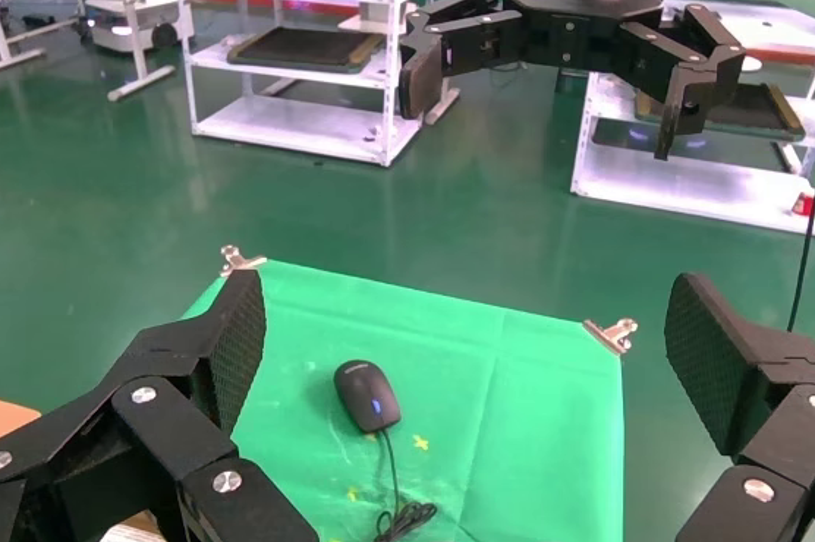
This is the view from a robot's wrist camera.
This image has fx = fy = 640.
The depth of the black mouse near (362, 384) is 70 centimetres.
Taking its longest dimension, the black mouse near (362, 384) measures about 9 centimetres.
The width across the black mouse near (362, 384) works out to 5 centimetres.
